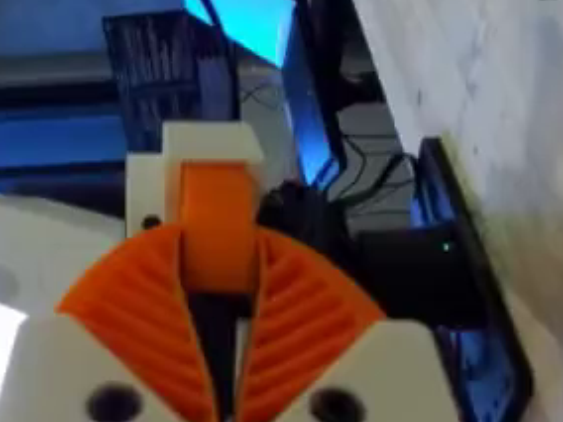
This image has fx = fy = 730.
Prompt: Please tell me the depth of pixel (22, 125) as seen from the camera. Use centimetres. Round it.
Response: 284 cm

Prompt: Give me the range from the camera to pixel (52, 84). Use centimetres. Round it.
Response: 282 cm

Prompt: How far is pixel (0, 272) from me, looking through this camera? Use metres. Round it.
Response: 0.34 m

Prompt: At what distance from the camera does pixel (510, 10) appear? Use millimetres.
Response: 382 mm

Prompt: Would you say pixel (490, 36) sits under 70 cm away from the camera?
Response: Yep

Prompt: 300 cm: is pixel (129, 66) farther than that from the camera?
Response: Nope

